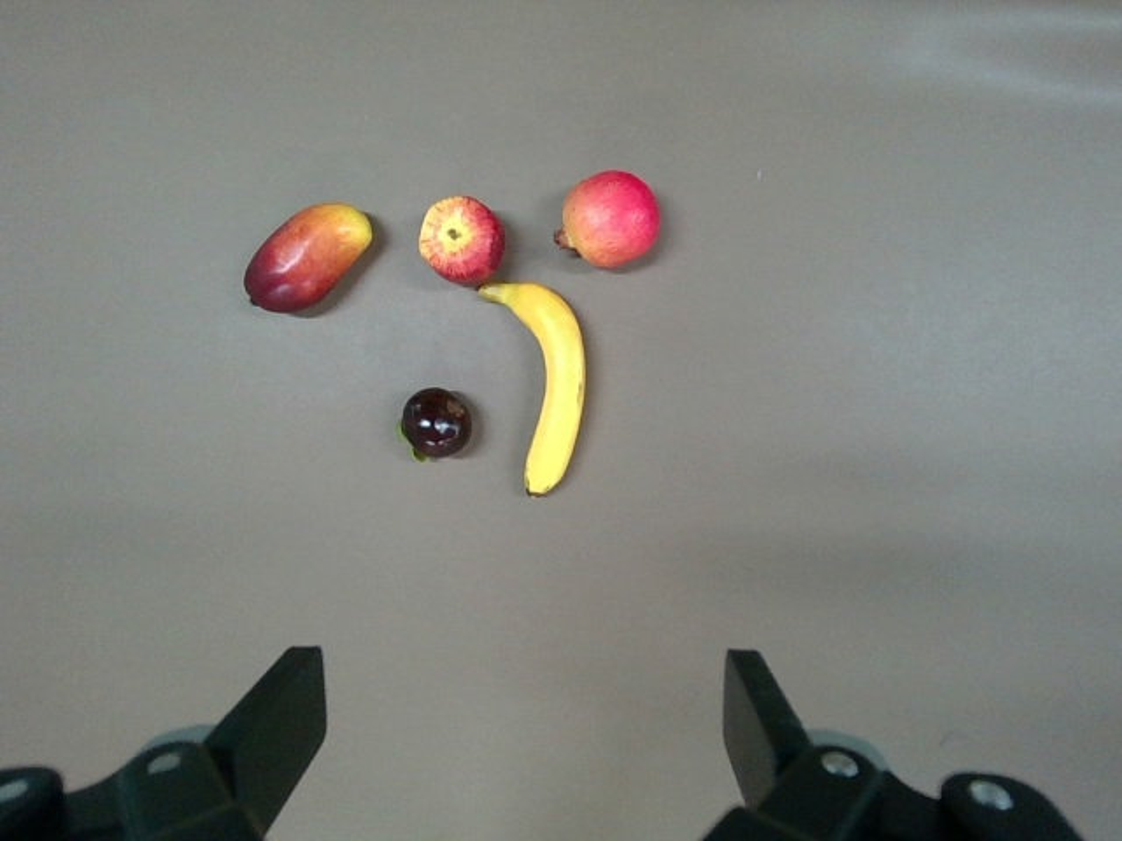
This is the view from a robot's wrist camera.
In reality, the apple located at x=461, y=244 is 6.7 cm wide.
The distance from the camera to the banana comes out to 57.3 cm.
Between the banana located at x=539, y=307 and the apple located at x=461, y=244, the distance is 8.1 cm.
